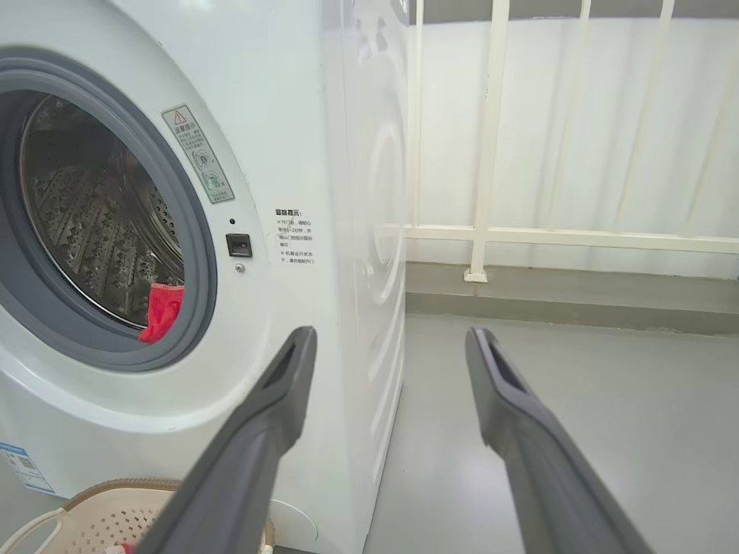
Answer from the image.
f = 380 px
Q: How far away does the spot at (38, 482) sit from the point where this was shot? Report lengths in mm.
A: Somewhere near 582 mm.
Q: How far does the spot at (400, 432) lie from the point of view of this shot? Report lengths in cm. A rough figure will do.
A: It's 72 cm away.
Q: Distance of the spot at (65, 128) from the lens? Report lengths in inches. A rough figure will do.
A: Somewhere near 20 in.
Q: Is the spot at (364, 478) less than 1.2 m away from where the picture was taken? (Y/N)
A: Y.
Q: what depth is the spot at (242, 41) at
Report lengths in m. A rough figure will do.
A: The camera is 0.25 m from the spot at (242, 41).
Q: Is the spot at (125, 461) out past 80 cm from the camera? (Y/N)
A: N.
